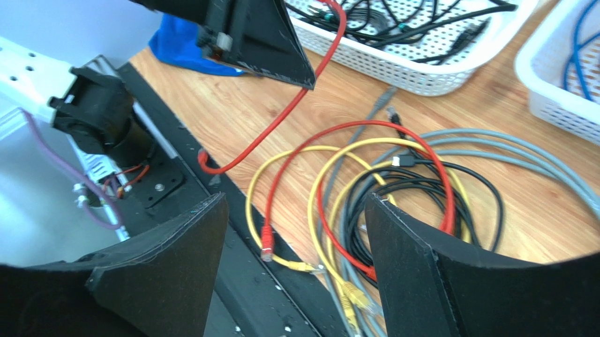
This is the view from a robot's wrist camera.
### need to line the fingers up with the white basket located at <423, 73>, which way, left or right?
Right.

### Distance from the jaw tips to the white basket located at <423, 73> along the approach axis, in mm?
246 mm.

